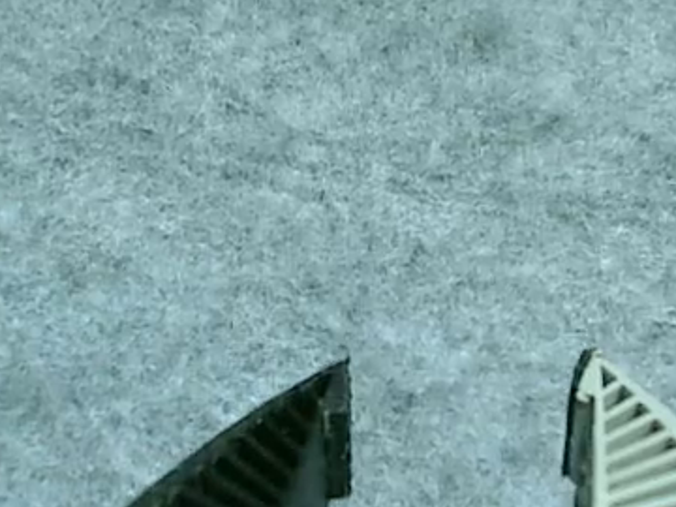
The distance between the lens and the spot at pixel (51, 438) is 16.4 centimetres.
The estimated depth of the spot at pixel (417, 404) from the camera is 16.3 centimetres.
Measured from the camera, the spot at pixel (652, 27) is 17.7 centimetres away.
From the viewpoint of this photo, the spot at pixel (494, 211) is 17.0 centimetres away.
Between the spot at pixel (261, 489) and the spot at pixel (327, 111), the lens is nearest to the spot at pixel (261, 489).
